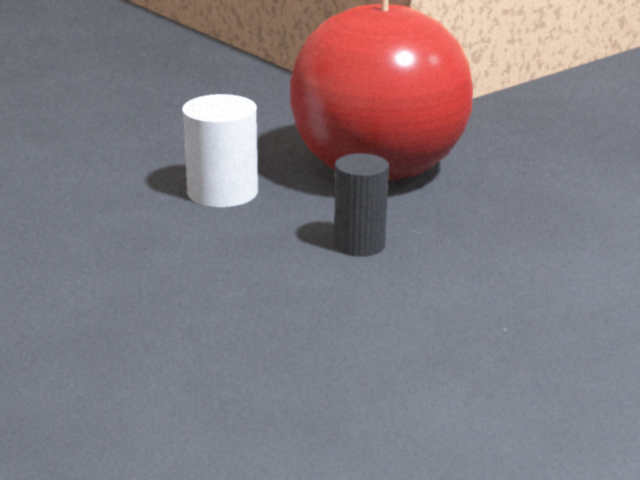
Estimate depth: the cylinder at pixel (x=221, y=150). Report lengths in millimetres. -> 377 millimetres.
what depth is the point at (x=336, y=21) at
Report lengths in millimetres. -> 387 millimetres.
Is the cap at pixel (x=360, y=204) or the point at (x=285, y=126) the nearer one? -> The cap at pixel (x=360, y=204).
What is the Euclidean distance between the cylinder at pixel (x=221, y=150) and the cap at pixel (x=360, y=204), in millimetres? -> 61 millimetres.
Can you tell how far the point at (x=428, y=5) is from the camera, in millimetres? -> 448 millimetres.
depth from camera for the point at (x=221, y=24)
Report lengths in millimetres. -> 557 millimetres.
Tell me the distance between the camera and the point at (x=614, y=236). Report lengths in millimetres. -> 370 millimetres.
